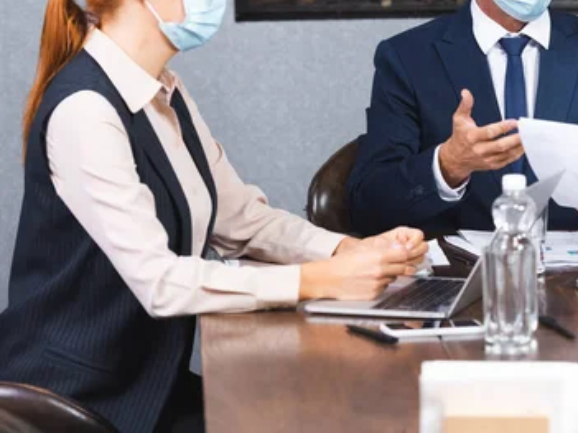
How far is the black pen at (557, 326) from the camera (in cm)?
262.9
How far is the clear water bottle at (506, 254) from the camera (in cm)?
250.9
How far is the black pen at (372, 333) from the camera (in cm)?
259.6
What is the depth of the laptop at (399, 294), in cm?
272.6
